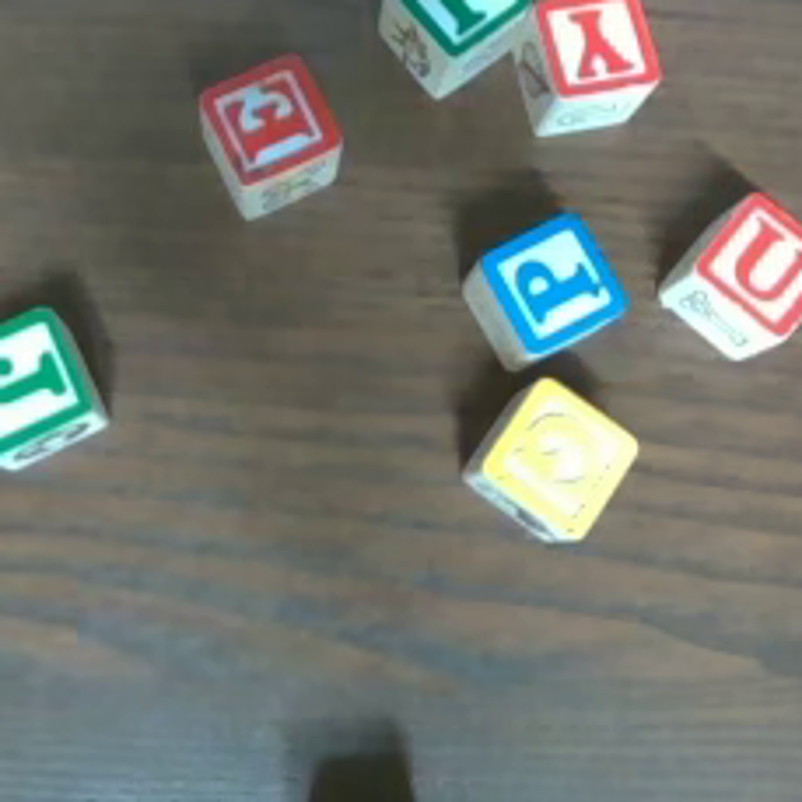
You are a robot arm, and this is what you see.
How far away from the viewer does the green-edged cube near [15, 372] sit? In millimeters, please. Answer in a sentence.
Seen from the camera, the green-edged cube near [15, 372] lies at a depth of 284 mm.

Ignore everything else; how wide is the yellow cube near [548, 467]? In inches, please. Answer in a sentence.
The width of the yellow cube near [548, 467] is 1.3 in.

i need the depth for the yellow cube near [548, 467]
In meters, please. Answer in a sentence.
The yellow cube near [548, 467] has a depth from the camera of 0.283 m.

